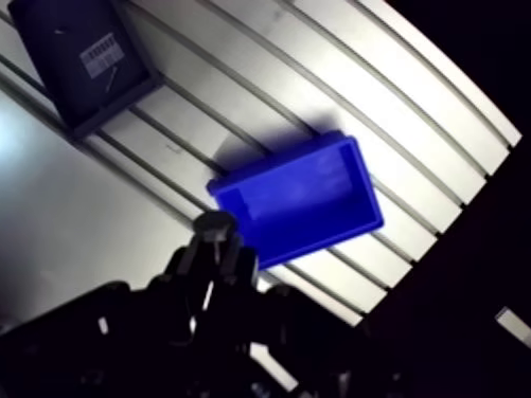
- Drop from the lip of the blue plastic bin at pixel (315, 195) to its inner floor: 68 mm
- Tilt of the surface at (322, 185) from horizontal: 1°
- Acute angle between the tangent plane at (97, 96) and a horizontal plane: 2°
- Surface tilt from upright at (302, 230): 10°
